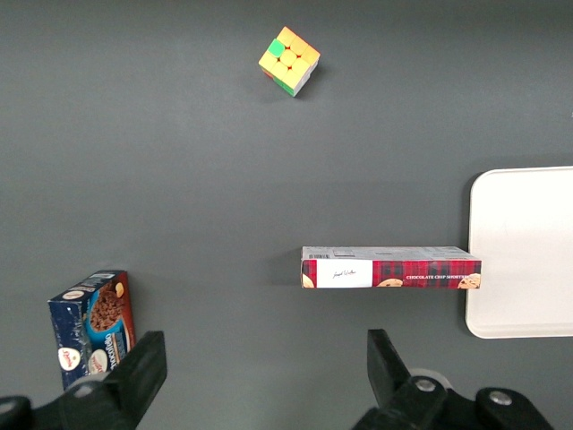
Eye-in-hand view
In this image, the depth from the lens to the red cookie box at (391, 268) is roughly 45.1 centimeters.
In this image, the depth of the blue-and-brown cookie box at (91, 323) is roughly 44.8 centimeters.
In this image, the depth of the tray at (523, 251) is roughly 53.0 centimeters.
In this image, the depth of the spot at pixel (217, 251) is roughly 53.8 centimeters.
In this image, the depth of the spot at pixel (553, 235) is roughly 52.5 centimeters.
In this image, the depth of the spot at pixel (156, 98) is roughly 50.0 centimeters.
